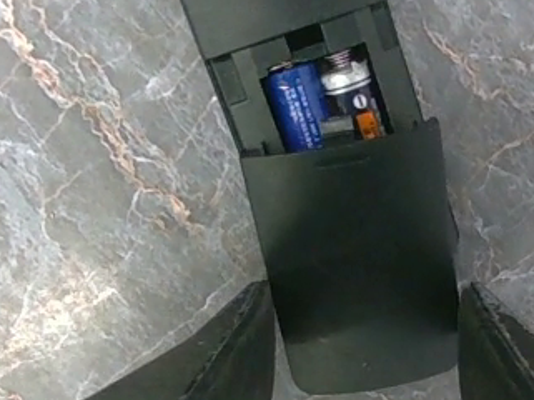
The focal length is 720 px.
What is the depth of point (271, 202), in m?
0.136
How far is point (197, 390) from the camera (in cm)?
8.9
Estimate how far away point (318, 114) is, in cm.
13.8
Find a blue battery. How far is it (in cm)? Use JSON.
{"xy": [291, 85], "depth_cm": 13.4}
